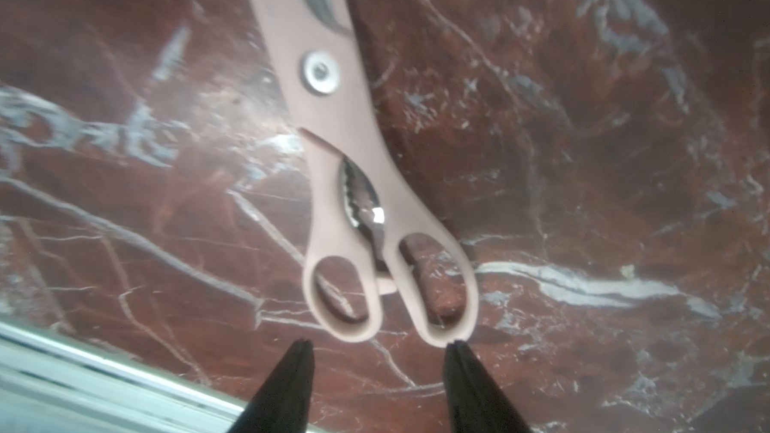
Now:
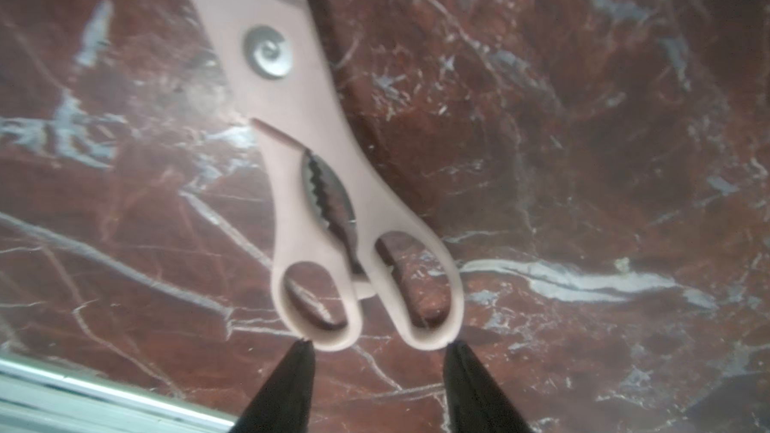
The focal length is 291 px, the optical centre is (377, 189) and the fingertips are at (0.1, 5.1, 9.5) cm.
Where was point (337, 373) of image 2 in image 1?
[354, 367]
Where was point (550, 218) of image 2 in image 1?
[560, 225]
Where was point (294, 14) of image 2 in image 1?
[342, 41]
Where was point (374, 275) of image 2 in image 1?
[396, 273]
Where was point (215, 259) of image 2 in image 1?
[252, 252]
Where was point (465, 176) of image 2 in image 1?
[482, 184]
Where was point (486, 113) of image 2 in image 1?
[504, 128]
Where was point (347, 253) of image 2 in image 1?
[373, 251]
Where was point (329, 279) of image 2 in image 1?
[355, 275]
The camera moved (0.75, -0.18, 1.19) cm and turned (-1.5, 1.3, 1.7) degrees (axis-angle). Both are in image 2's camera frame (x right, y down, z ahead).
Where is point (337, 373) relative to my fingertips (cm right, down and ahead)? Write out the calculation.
Same point in image 1: (354, 367)
Lens distortion: small
With the camera's turn undone = (354, 367) rotated by (1.5, -1.3, -1.7) degrees = (353, 358)
Disparity in x = 353 - 337 = 16 px
Pixels from centre = 353 - 377 = -24 px
Depth = (focal length * move right - pixels from centre * move ahead) / disparity = (291 * 0.75 - (-24) * 1.19) / 16 = (218.25 - (-28.56)) / 16 = 246.81 / 16 = 15.4 cm
Right of the camera ~ -2.1 cm
Down from the camera ~ 9.1 cm
From the fingertips = (right, down, depth) - fingertips = (-2.1, 9.1, 15.4) - (0.1, 5.1, 9.5) = (-2.2, 4.0, 5.9) cm
Between the fingers? no
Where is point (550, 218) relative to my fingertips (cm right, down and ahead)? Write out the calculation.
Same point in image 1: (560, 225)
Lens distortion: small
With the camera's turn undone = (560, 225) rotated by (1.5, -1.3, -1.7) degrees = (551, 212)
Disparity in y = 212 - 218 = -6 px, too small to triangulate
Depth by eye ~ 10.6 cm
Right of the camera = (x - centre x) * depth / focal length = (550 - 377) * 10.6 / 291 = 6.3 cm
Down from the camera = (y - centre y) * depth / focal length = (218 - 189) * 10.6 / 291 = 1.1 cm
From the fingertips = (right, down, depth) - fingertips = (6.3, 1.1, 10.6) - (0.1, 5.1, 9.5) = (6.2, -4.0, 1.1) cm
Between the fingers? no
